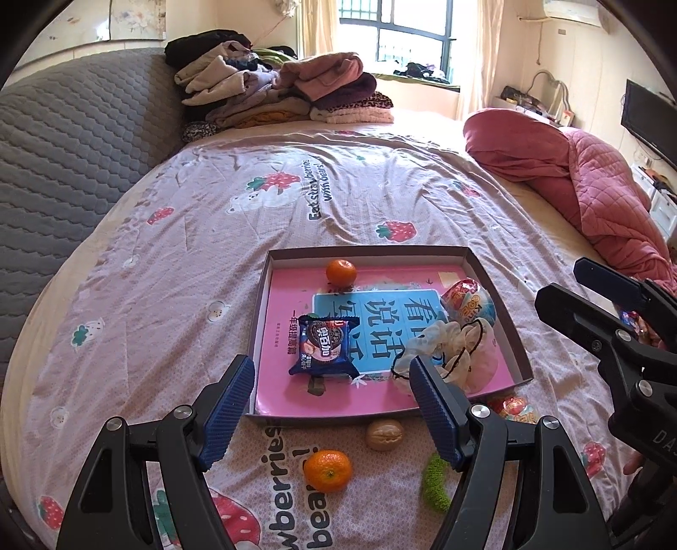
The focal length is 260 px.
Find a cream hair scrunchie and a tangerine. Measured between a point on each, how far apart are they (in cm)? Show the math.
Cream hair scrunchie: pixel (449, 347), depth ≈ 24.0 cm
Tangerine: pixel (341, 272), depth ≈ 32.4 cm
Gap in the image plane ≈ 13.3 cm
Depth gap = 32.4 - 24.0 = 8.4 cm
Straight-line distance = √(gap in the image plane² + depth gap²) = √(13.3² + 8.4²) = 15.7 cm
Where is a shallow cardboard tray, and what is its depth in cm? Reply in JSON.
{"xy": [372, 252], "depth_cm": 36.1}
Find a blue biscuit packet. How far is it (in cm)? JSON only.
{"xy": [325, 346], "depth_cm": 25.5}
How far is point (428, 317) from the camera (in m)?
0.308
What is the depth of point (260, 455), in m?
0.199
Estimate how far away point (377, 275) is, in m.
0.356
